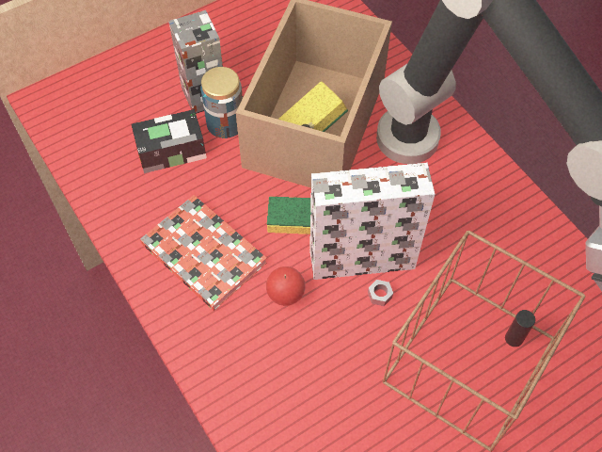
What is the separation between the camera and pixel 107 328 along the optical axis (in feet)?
7.330

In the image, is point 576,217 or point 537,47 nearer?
point 537,47

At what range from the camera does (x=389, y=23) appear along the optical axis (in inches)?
60.33

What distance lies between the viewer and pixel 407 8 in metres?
2.845

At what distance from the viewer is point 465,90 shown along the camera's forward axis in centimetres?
265.9

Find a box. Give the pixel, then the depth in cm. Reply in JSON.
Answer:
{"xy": [195, 53], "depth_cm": 149.3}

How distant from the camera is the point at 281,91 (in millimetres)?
1659

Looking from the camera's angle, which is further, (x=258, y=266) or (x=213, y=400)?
(x=258, y=266)

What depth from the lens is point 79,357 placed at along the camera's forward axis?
2191mm

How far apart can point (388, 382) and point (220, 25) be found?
0.867 m

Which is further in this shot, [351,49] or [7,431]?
[7,431]

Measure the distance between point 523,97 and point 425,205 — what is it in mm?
1524

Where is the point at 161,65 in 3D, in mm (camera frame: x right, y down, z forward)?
(-293, -336, 1702)

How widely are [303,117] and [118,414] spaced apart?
1020mm

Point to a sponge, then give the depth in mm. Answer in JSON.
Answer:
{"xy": [289, 215], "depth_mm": 1478}

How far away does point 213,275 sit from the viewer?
1430mm

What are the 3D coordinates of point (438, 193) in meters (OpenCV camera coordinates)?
(0.262, -0.062, 1.541)

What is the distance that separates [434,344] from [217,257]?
1.339 feet

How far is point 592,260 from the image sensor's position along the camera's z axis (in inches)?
49.37
